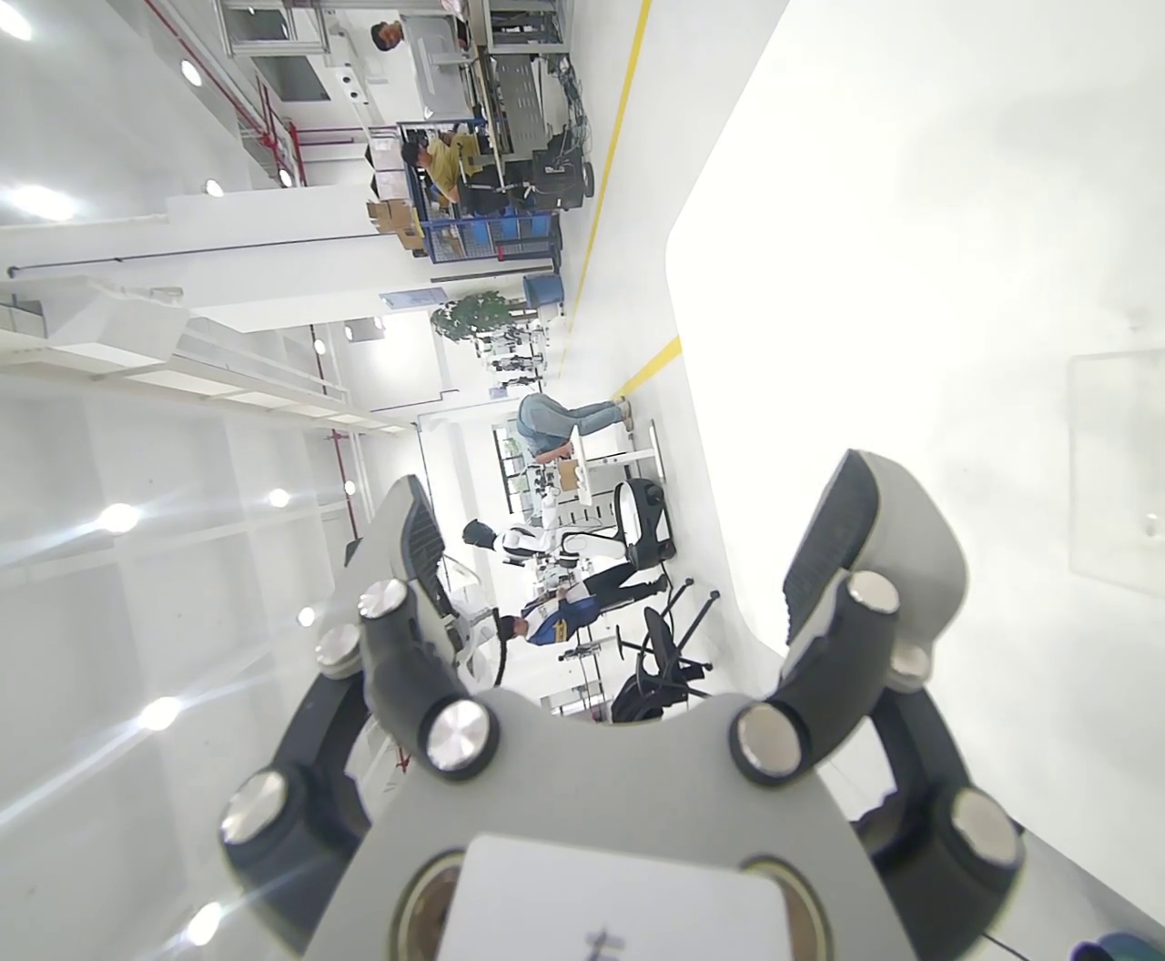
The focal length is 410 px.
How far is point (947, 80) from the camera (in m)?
0.213
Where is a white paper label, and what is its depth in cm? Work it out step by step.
Position in the image: (528, 899)
Endpoints: (454, 898), (782, 898)
Span in pixels = 782 - 454 = 328 px
Real span ≈ 3.5 cm
Distance = focal length × real span / span in pixels = 410 × 3.5 / 328 = 4.4 cm
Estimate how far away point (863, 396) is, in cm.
30.6
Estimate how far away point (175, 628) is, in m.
3.351
